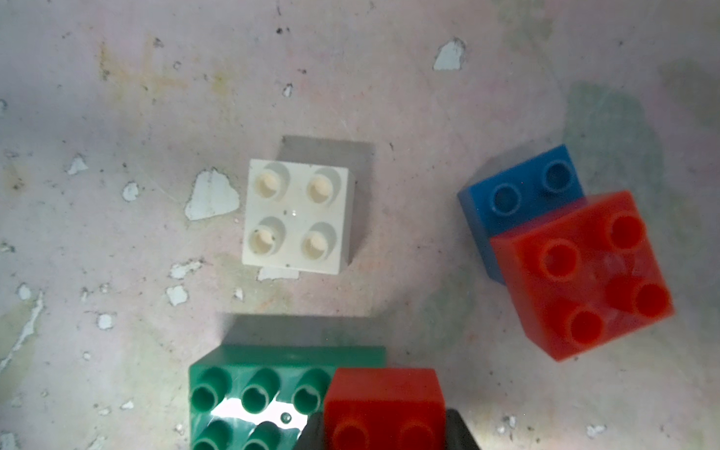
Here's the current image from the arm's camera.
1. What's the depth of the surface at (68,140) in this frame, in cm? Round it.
14 cm
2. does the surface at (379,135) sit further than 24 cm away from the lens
no
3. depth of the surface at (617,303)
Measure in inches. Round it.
3 in
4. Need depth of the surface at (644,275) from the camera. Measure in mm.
77 mm
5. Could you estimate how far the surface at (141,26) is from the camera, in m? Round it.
0.13 m
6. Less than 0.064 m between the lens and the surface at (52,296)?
no
